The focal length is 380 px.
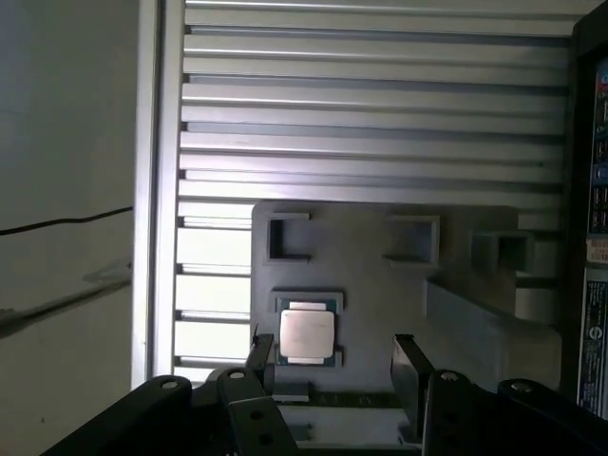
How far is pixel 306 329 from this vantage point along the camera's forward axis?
294mm

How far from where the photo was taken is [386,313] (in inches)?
12.10

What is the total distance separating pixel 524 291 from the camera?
0.311 m

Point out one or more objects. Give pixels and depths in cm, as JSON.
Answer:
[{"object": "grey holder plate", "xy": [380, 295], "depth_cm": 30.7}, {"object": "cpu", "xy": [306, 334], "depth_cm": 29.4}]

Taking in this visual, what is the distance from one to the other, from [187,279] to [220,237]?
46 mm

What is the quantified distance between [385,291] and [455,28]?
22.2 centimetres

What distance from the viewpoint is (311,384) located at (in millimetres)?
311

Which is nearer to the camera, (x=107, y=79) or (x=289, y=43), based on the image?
(x=289, y=43)

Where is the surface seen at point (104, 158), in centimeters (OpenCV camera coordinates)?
(-61.9, -23.0, 115.5)

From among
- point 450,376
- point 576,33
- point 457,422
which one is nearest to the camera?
point 457,422

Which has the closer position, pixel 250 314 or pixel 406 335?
pixel 406 335

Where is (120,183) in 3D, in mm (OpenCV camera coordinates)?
(-572, -151, 1157)

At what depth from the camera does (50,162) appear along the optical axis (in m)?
1.160

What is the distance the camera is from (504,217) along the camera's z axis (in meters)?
0.304

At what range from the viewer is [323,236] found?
306 millimetres

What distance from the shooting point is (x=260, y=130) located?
0.311 meters

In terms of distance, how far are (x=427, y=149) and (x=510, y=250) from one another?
102 millimetres

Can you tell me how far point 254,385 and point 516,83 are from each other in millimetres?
319
